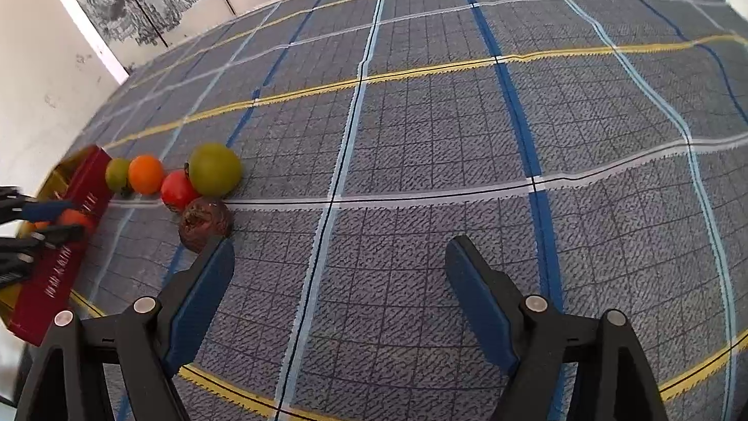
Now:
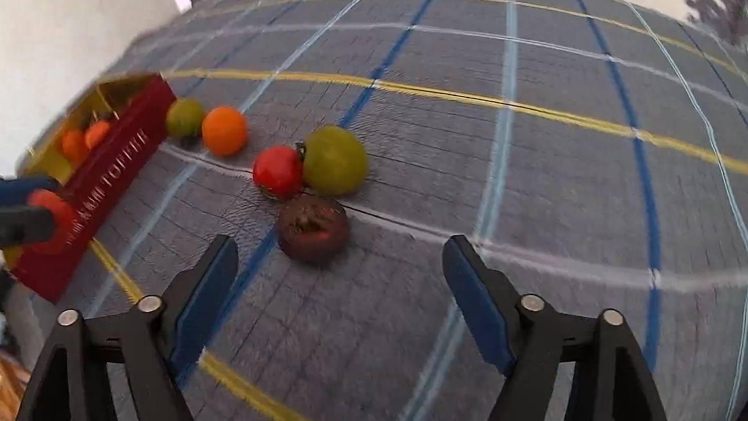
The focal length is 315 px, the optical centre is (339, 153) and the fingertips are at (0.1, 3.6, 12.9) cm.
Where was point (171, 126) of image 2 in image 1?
[109, 183]
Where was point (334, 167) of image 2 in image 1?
[209, 172]
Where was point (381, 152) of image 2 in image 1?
[256, 154]
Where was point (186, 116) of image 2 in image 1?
[118, 171]
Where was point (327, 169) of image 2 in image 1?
[204, 175]
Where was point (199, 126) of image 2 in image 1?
[127, 176]
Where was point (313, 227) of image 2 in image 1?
[197, 221]
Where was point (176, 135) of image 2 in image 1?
[117, 190]
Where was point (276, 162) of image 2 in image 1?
[175, 183]
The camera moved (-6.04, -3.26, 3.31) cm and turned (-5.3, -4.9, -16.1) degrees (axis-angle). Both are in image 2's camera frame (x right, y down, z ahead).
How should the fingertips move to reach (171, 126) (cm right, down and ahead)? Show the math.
Same point in image 1: (109, 183)
Lens distortion: too large to triangulate
Depth ≈ 22.8 cm
Right of the camera ≈ -13.7 cm
Down from the camera ≈ -2.2 cm
From the fingertips = (right, down, depth) − fingertips = (-13.7, -2.2, 22.8) − (0.1, 3.6, 12.9) = (-13.8, -5.8, 9.9) cm
Is that point where the fingertips would close? no
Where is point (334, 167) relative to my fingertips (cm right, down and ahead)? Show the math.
Same point in image 1: (209, 172)
Lens distortion: too large to triangulate
Depth ≈ 15.5 cm
Right of the camera = (x − centre x) × depth ÷ focal length = (334 − 339) × 15.5 ÷ 315 = -0.2 cm
Down from the camera = (y − centre y) × depth ÷ focal length = (167 − 153) × 15.5 ÷ 315 = 0.7 cm
From the fingertips = (right, down, depth) − fingertips = (-0.2, 0.7, 15.5) − (0.1, 3.6, 12.9) = (-0.3, -2.9, 2.6) cm
Is that point where the fingertips would close? no
